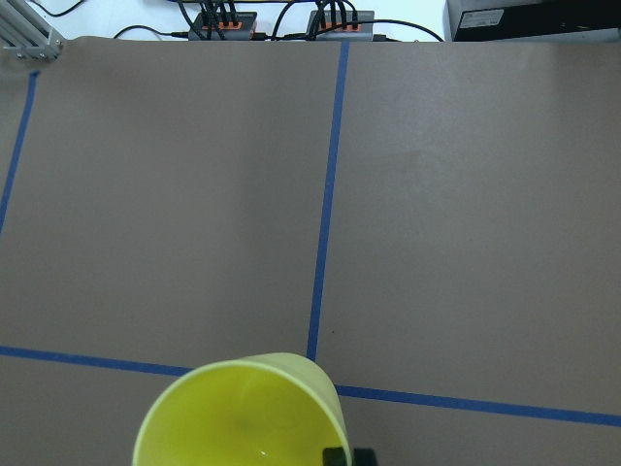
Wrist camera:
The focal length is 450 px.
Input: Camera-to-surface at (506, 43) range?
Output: 518 millimeters.
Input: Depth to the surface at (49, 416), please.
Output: 485 millimeters.
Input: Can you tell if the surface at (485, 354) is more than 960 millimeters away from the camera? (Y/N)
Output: N.
